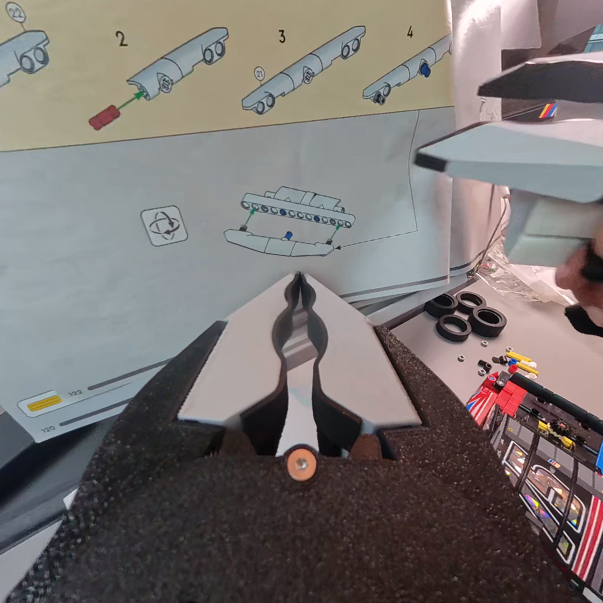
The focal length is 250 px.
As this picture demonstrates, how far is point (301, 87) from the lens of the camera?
0.396ft

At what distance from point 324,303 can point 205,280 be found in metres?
0.061

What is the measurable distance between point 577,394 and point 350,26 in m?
0.416

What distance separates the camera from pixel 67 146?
98 mm

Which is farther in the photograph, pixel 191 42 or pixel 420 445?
pixel 191 42

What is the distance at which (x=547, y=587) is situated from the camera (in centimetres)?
4.0

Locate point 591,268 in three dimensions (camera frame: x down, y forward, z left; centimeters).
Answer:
(-1.4, 11.0, -12.6)

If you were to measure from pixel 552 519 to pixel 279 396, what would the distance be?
0.221 meters

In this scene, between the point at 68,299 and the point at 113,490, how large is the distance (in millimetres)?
93

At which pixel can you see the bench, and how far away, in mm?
[538,326], 369 mm

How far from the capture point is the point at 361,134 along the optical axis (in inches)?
5.43

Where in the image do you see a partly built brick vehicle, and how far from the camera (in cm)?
[538,457], 19.0 cm

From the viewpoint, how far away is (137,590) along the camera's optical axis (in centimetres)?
3.7

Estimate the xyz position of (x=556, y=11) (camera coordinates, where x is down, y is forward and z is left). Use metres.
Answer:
(-0.405, 0.353, -0.356)

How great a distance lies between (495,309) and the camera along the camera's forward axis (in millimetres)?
369

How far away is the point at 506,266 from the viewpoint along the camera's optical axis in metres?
0.433

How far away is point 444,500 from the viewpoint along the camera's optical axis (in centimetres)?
4.7

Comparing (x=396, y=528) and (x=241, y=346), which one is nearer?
(x=396, y=528)
